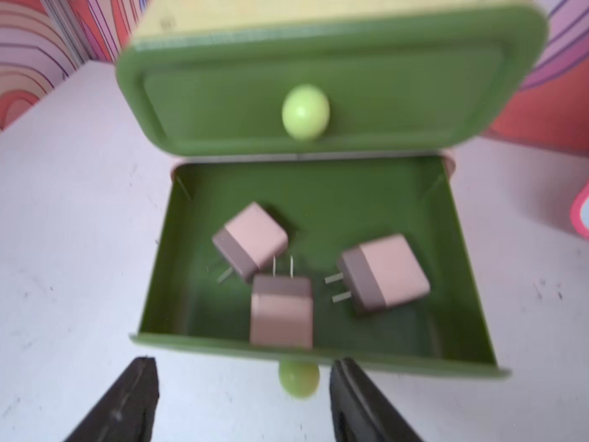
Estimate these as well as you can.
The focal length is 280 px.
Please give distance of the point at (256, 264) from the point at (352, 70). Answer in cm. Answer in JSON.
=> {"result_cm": 13.0}
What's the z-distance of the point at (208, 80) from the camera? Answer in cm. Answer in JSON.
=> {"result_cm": 13.4}
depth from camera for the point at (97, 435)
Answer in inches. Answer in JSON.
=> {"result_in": 2.2}
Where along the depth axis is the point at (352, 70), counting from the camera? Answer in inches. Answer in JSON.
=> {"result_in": 5.3}
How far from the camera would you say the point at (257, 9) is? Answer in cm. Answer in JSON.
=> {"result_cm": 13.2}
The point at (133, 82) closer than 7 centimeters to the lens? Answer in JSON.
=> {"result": false}
